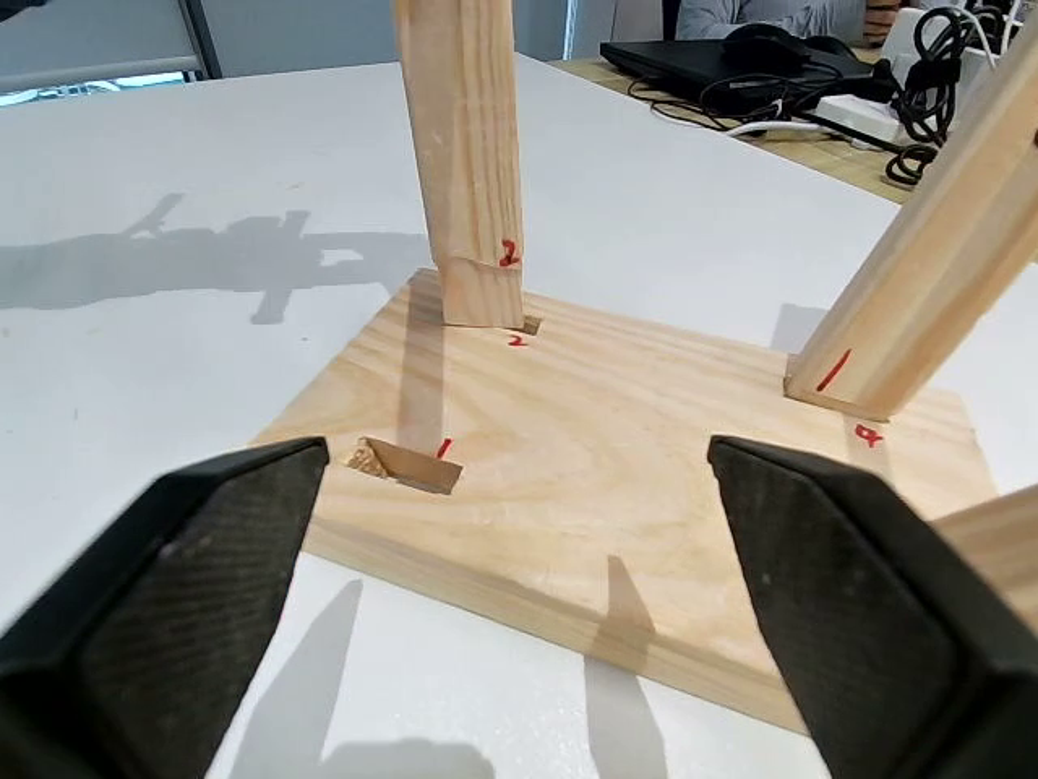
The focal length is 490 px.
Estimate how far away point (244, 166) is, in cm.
37.2
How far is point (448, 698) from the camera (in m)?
0.13
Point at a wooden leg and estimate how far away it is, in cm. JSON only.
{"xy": [456, 41], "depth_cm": 15.3}
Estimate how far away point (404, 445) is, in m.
0.16
